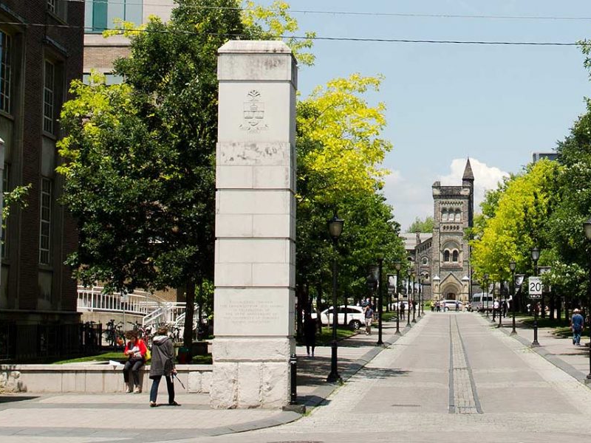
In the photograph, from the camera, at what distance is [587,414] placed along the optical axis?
18.7 m

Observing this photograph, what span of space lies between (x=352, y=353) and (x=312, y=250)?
437 inches

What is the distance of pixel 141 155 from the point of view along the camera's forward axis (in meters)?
26.5

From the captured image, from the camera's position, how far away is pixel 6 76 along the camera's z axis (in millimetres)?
32922

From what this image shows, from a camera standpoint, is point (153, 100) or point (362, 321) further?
point (362, 321)

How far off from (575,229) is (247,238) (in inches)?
1032

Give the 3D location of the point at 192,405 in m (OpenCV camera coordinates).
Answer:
(-1.71, 3.10, 20.06)

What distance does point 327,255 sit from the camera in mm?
32604

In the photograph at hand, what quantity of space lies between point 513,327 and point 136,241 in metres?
41.1

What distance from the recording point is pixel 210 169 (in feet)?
85.8

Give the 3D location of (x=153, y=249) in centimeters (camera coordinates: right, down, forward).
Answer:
(-320, 65, 2732)

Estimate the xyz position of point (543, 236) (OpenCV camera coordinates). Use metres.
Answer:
(12.88, 0.79, 59.89)

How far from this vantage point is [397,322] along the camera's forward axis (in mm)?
68745

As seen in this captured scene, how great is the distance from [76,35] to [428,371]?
1629cm

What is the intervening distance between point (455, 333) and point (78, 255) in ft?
126

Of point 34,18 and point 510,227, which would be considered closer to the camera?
point 34,18

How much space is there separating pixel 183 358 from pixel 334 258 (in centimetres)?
1092

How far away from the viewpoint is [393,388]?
968 inches

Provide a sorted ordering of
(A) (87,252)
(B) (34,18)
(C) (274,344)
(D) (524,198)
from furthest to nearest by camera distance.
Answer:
1. (D) (524,198)
2. (B) (34,18)
3. (A) (87,252)
4. (C) (274,344)

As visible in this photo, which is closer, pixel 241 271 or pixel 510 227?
pixel 241 271

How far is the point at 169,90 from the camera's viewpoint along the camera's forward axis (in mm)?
27047

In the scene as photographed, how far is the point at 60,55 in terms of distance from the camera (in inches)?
1436

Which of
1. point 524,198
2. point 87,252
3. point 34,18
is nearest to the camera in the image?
point 87,252
